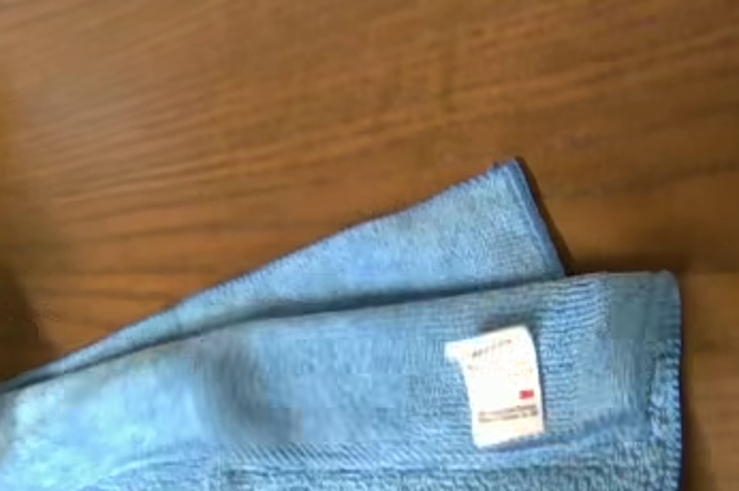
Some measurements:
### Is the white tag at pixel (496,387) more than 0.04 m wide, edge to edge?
no

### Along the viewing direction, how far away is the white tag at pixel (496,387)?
approximately 0.199 m

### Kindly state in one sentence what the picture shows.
The picture shows a folded blue cloth with a white label resting on a brown wooden surface.

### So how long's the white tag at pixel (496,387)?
approximately 0.031 m

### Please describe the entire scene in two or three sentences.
A folded blue cloth with a textured surface lies on a brown wooden surface with visible grain. A white label bearing small print and a red mark is attached to the cloth. No other distinct objects are visible.

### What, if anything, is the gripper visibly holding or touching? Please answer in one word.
Nothing

